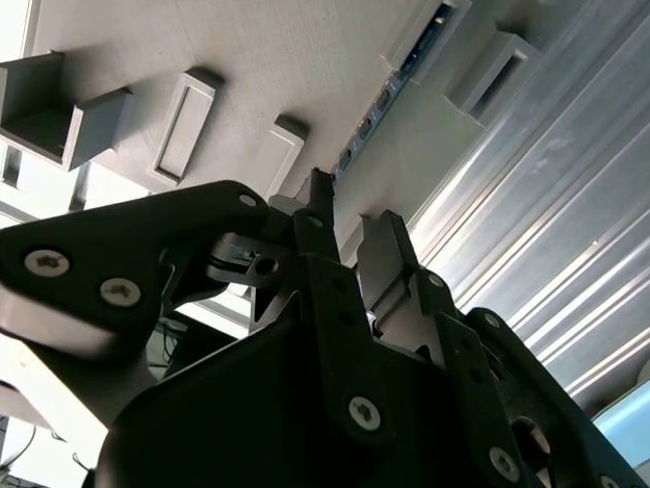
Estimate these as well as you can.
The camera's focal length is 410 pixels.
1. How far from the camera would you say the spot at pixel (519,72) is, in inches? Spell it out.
seven inches
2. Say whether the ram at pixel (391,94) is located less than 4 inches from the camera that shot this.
no
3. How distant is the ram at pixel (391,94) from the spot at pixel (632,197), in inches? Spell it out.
six inches
